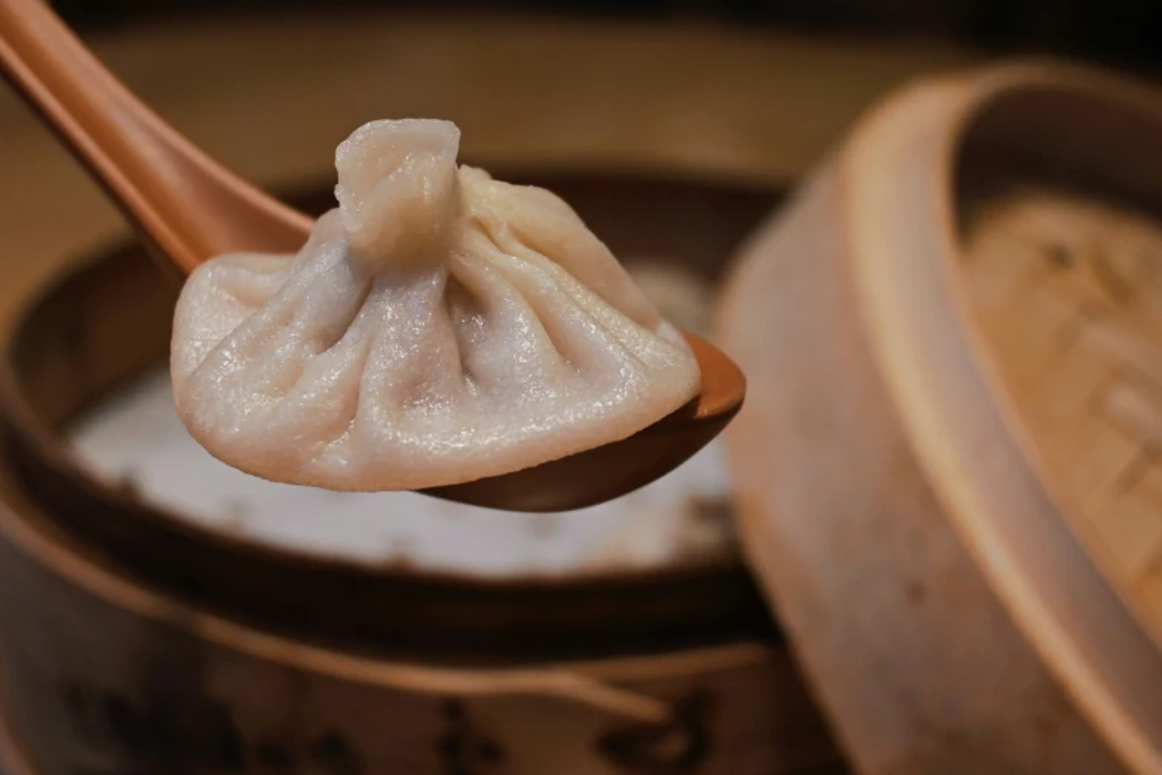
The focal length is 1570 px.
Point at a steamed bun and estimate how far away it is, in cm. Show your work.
Location: (420, 330)
Edges: (171, 352), (670, 325)
Apparent size = sqrt((670 - 171)**2 + (352 - 325)**2) = 500 px
Real size ~ 5.5 cm
Distance from the camera = focal length * real size / apparent size = 1570 * 5.5 / 500 = 17.3 cm
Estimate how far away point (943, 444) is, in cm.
22.7
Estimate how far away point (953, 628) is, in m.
0.219
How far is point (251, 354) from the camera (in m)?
0.174
